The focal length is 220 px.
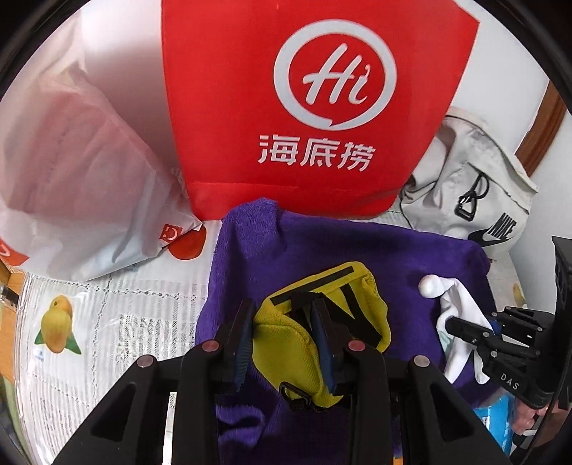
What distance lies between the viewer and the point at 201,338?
132 mm

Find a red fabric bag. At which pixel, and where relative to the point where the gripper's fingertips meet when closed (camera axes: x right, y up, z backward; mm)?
[307,107], offset (18, 130, 5)

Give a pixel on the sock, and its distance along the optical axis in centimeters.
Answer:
(454,297), 16.3 centimeters

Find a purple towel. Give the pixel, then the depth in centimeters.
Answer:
(358, 250), 21.2 centimeters

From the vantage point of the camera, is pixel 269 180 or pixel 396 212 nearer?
pixel 269 180

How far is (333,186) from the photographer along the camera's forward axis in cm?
19.3

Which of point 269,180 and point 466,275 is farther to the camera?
point 466,275

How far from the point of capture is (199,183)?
0.587 feet

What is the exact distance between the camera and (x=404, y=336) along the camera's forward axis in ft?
0.587

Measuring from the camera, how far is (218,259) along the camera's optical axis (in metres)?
0.162

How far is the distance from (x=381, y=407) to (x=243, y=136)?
0.553 ft

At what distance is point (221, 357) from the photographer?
0.236ft

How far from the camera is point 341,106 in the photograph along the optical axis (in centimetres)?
12.5

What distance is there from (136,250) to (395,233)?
0.249 m

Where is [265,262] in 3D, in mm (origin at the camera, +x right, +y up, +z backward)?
(-15, -12, -195)

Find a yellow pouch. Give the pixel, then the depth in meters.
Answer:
[286,347], 0.099 meters

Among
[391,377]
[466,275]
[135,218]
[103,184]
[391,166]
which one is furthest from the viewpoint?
[466,275]

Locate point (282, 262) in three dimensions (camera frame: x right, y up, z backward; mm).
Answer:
(0, -12, -202)

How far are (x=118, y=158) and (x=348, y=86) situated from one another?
16.8cm

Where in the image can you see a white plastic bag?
(72, 172)

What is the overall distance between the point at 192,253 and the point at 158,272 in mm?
39

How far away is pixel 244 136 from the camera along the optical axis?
143 mm

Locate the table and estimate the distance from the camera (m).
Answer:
[107,315], 0.149 m
